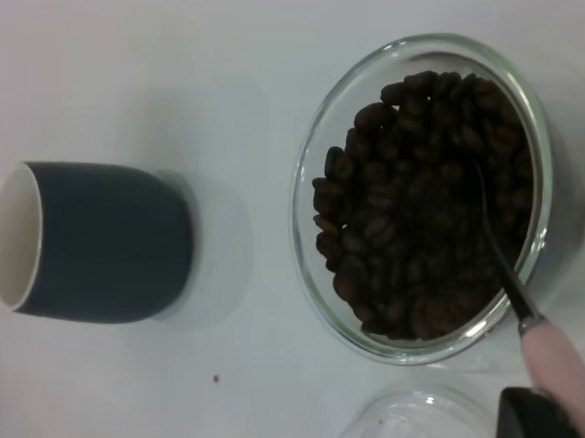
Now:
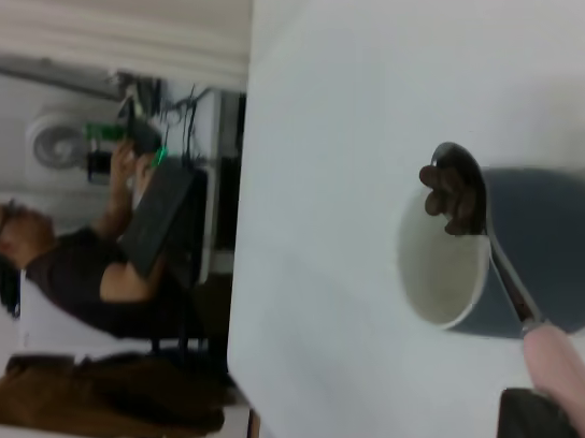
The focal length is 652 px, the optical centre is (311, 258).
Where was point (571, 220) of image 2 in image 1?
[137, 206]
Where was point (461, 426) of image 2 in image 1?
[88, 412]
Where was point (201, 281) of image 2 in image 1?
out of view
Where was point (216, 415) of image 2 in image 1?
out of view
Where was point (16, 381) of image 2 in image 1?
out of view
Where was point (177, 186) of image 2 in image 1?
out of view
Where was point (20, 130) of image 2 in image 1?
out of view
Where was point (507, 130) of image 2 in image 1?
[123, 136]
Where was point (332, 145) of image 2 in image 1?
out of view
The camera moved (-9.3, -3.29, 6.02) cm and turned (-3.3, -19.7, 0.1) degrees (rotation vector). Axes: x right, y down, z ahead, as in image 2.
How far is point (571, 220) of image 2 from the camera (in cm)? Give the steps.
Match in image 1: (137, 206)
Lens distortion: small
Without the rotation = (137, 206) rotated by (3.3, 19.7, -0.1) degrees = (365, 170)
Parallax in x = 365 − 571 = -206 px
Pixels from centre = 365 − 311 = 54 px
Depth = (focal length × move right − pixels from centre × move ahead) / parallax = (652 × (-9.3) − 54 × 6.02) / (-206) = (-6063.6 − 325.08) / (-206) = -6388.68 / (-206) = 31.0 cm
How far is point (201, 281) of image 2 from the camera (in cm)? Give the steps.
Match in image 1: out of view, so can't triangulate
Depth by eye ≈ 144.0 cm
